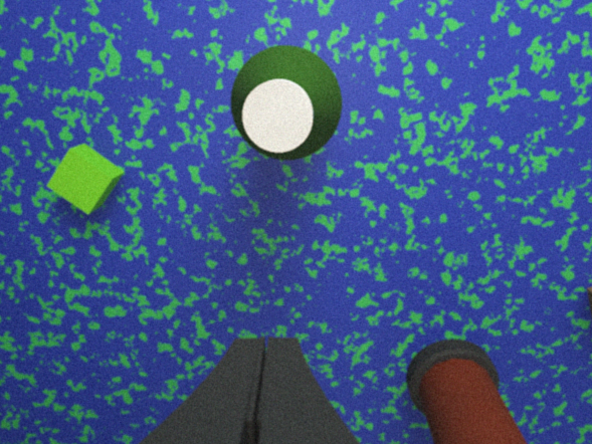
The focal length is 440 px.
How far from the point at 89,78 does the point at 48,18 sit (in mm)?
52

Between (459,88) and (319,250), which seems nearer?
(459,88)

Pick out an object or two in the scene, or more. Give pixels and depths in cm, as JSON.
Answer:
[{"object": "bottle", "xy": [285, 103], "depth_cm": 18.7}, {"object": "block", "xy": [84, 178], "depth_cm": 37.6}]

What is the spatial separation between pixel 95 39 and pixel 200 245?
0.193 metres

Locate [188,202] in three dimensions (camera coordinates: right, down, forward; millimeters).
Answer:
(-98, -18, 406)

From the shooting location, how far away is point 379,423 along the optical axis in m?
0.483

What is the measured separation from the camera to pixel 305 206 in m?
0.402

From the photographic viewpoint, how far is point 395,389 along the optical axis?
467mm

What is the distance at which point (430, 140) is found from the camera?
14.85 inches

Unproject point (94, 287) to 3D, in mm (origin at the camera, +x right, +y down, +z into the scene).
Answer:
(-198, 65, 440)

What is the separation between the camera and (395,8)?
34.4 cm

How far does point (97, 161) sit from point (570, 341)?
1.578ft

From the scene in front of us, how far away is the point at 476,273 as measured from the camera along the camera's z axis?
0.418 meters

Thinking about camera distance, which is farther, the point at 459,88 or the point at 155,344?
the point at 155,344

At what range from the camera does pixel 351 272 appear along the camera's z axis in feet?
1.387

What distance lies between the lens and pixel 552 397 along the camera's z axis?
1.516 ft

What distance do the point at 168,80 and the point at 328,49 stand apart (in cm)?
13.4
